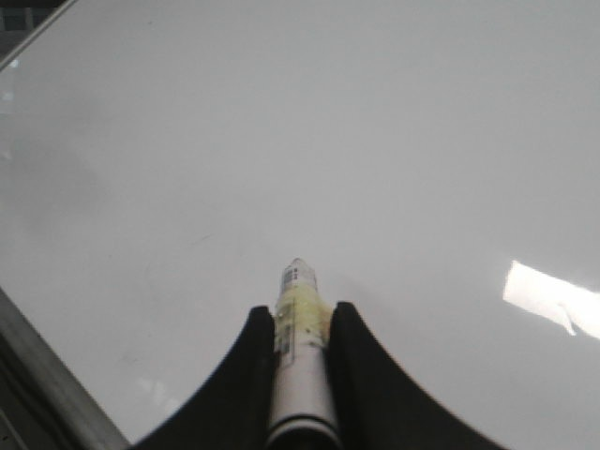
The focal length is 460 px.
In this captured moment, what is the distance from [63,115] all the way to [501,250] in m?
0.45

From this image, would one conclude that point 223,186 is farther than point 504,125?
Yes

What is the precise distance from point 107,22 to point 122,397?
1.448 ft

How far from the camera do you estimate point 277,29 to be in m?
0.44

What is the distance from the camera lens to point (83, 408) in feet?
1.00

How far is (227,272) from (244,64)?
0.21 m

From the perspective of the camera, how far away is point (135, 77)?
0.48 meters

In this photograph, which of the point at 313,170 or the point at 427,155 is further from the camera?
the point at 313,170

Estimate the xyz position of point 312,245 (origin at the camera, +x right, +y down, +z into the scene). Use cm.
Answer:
(0.6, 2.1, 32.0)

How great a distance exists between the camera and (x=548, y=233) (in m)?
0.27

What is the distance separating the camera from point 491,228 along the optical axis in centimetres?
28.4

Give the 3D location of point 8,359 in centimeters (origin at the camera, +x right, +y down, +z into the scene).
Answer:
(-22.3, 10.9, 35.0)

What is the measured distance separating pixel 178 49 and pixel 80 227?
0.21m

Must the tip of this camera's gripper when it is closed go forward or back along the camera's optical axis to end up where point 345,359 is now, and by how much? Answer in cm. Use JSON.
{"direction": "back", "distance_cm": 3.0}

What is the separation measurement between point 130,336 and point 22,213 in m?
0.20

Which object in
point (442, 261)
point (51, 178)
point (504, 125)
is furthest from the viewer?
point (51, 178)

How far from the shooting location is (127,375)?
312 mm

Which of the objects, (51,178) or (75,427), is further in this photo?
(51,178)

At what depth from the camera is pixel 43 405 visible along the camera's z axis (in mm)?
321

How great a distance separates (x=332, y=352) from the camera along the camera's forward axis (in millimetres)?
99

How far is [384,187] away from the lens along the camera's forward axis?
32.4 centimetres

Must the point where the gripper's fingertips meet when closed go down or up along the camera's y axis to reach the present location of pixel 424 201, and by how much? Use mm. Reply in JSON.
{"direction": "up", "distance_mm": 41}

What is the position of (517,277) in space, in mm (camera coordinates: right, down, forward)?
(123, 36, 266)

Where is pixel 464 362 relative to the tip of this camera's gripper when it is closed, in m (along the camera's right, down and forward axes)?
(0.087, 0.049, 0.136)

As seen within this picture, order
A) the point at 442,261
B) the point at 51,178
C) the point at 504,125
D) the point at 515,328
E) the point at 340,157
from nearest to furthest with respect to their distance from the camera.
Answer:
the point at 515,328
the point at 442,261
the point at 504,125
the point at 340,157
the point at 51,178

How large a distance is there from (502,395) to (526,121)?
0.18 m

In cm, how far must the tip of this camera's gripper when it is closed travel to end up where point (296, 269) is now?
17.3
